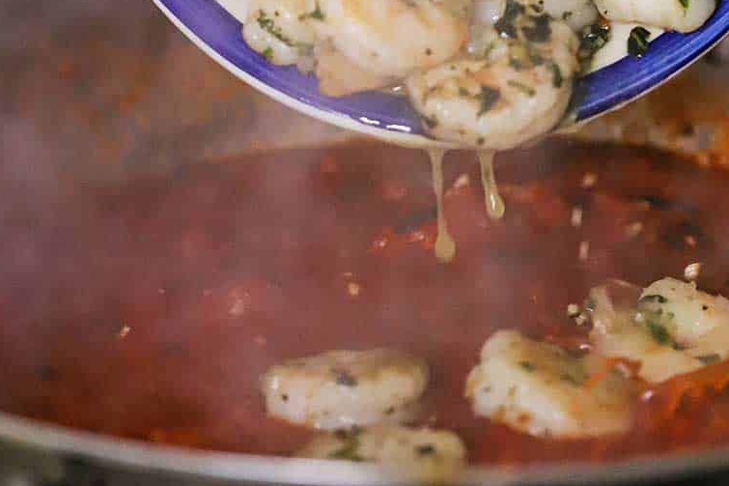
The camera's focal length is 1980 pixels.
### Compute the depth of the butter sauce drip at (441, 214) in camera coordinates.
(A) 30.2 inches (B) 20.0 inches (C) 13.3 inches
(B)

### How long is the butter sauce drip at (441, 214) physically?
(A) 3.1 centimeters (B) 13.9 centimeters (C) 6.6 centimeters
(A)

